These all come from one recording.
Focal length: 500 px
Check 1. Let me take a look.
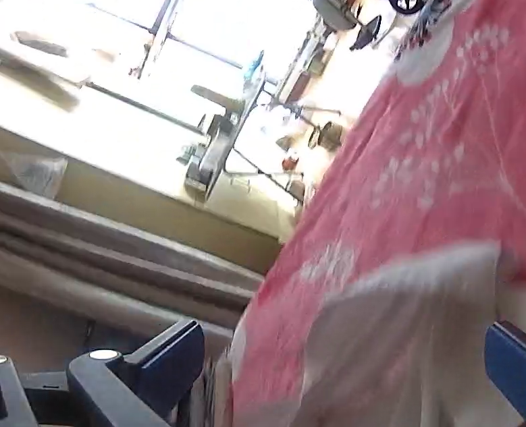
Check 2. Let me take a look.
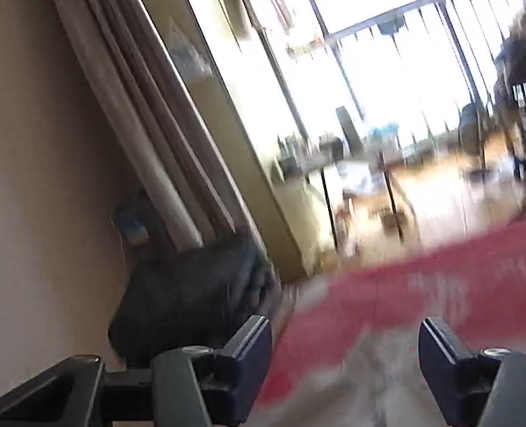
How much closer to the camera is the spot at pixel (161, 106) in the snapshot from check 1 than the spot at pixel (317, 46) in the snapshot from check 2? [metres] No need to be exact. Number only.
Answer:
0.8
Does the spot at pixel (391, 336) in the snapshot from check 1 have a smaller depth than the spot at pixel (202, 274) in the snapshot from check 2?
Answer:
yes
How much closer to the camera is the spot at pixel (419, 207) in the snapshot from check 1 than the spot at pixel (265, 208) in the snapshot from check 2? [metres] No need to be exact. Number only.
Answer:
2.2
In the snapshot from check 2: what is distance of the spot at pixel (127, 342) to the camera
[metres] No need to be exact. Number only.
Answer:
0.8
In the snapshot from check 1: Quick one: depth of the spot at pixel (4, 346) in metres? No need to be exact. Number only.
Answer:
1.6
